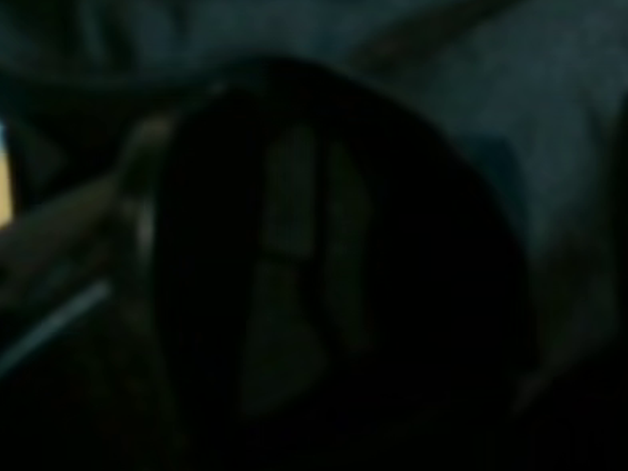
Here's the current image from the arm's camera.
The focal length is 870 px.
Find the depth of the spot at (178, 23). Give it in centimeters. 11.9 centimeters
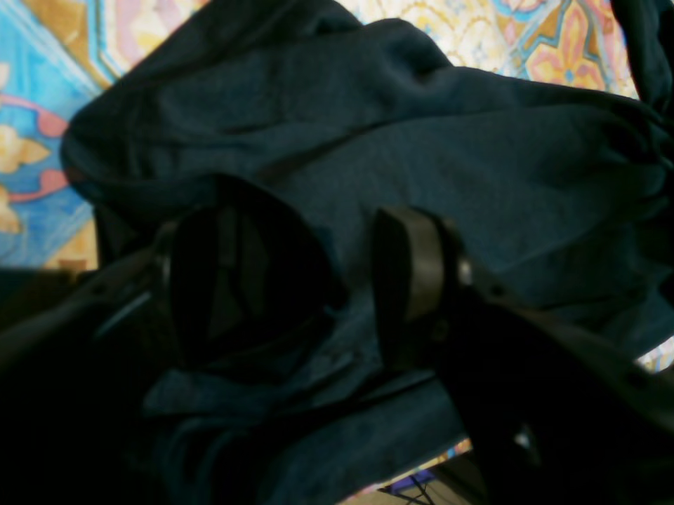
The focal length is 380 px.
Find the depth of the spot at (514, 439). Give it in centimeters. 7.6 centimeters
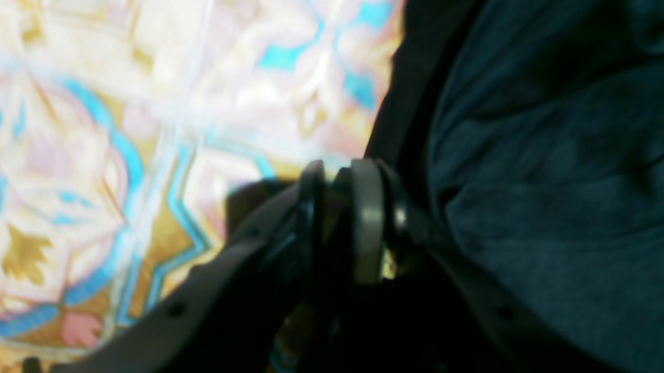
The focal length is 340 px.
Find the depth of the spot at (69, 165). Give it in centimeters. 14.4 centimeters
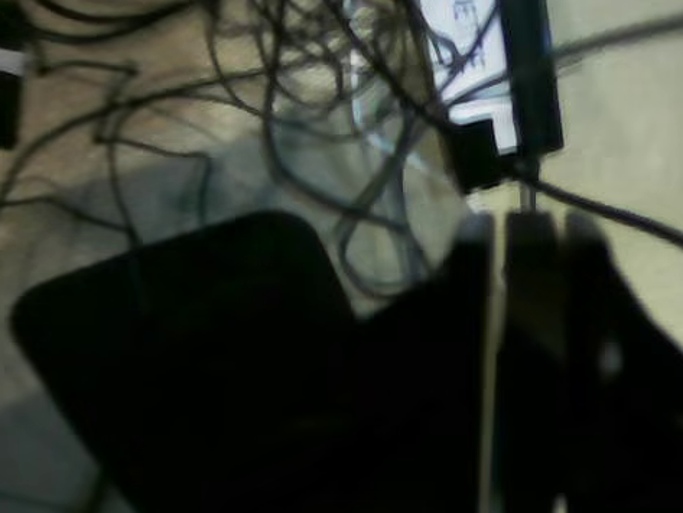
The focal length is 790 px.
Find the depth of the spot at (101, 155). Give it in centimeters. 35.7 centimeters
